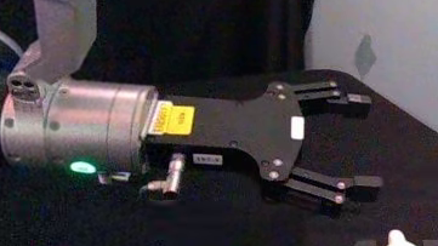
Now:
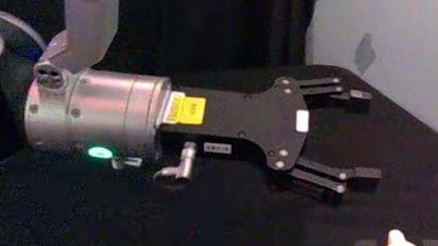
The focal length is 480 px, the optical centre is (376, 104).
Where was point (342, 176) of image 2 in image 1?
[341, 185]
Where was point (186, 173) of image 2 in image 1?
[174, 187]
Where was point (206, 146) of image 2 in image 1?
[196, 157]
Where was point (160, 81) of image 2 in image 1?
[145, 90]
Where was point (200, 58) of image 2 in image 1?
[197, 65]
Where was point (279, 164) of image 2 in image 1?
[273, 174]
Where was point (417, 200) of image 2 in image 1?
[422, 206]
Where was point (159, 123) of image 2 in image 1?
[145, 134]
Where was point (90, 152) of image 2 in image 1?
[72, 167]
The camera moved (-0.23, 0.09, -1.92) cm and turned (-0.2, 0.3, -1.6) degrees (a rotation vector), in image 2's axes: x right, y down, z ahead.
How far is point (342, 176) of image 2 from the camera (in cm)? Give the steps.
Match in image 1: (341, 185)
Lens distortion: small
Without the rotation = (341, 185) rotated by (0.2, -0.3, 1.6) degrees = (336, 182)
Parallax in x = 336 - 342 = -6 px, too small to triangulate
Estimated depth ≈ 31.6 cm
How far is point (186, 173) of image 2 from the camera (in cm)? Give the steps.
Match in image 1: (174, 187)
Lens distortion: small
Without the rotation = (174, 187) rotated by (0.2, -0.3, 1.6) degrees = (169, 180)
Parallax in x = 169 - 186 = -17 px
Pixels from centre = 169 - 376 = -207 px
Depth = (focal length * move right - pixels from centre * move ahead) / parallax = (480 * (-0.23) - (-207) * (-1.92)) / (-17) = (-110.4 - 397.44) / (-17) = -507.84 / (-17) = 29.9 cm
